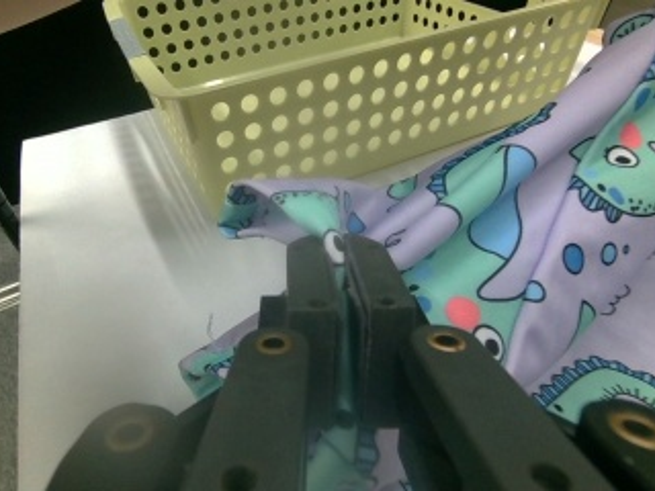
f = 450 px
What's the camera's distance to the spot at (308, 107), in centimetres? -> Approximately 23.1 centimetres.
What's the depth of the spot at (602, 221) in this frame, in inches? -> Approximately 7.0 inches.
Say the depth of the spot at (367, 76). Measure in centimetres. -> Approximately 23.7 centimetres.
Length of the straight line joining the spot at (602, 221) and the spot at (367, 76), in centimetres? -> Approximately 13.0 centimetres.
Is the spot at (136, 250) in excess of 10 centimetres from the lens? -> Yes.
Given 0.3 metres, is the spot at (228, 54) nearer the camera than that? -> No.
